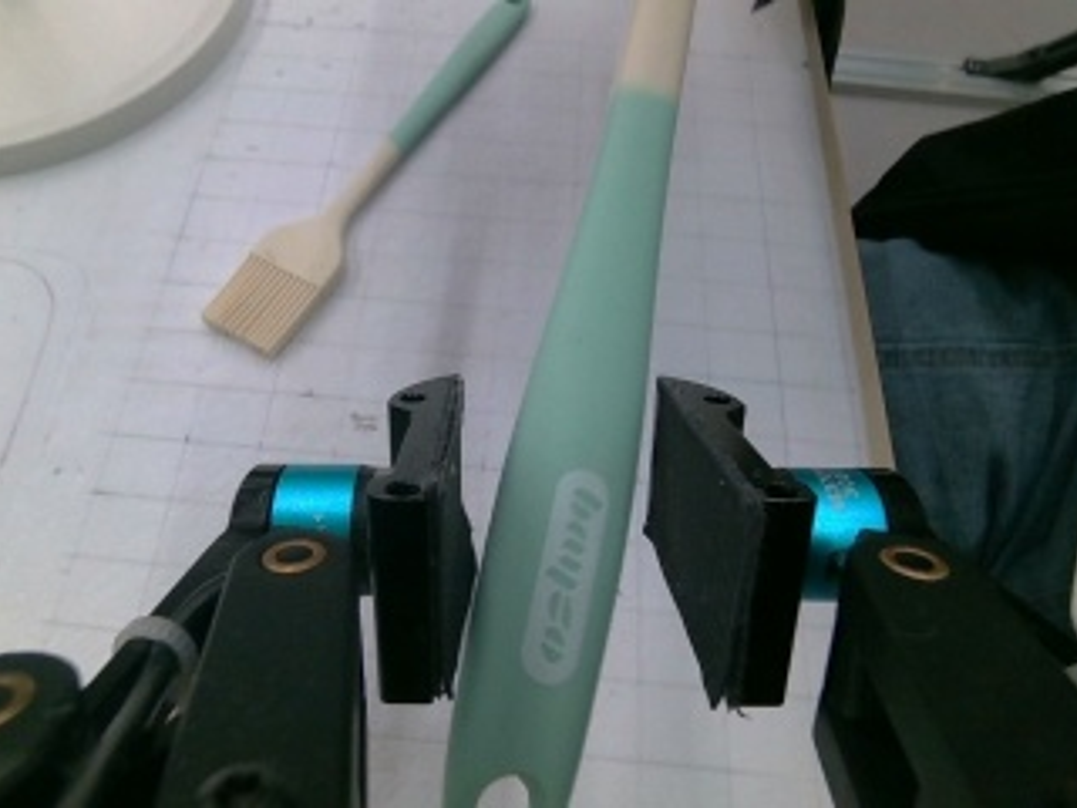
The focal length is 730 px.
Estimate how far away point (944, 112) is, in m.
1.113
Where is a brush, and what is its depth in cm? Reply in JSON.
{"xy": [264, 304], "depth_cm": 24.5}
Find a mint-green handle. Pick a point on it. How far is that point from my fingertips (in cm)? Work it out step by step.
Where the fingertips would meet: pixel (550, 450), depth ≈ 11.4 cm
Mint-green handle: pixel (543, 597), depth ≈ 8.5 cm
Forward = object depth - fingertip depth = 8.5 - 11.4 = -2.9 cm
Right of the fingertips ≈ -0.3 cm
Down from the fingertips ≈ 1.5 cm
Straight-line distance = √(forward² + right² + down²) = √((-2.9)² + (-0.3)² + 1.5²) = 3.3 cm
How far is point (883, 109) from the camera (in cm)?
110.6
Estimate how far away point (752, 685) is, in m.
0.079
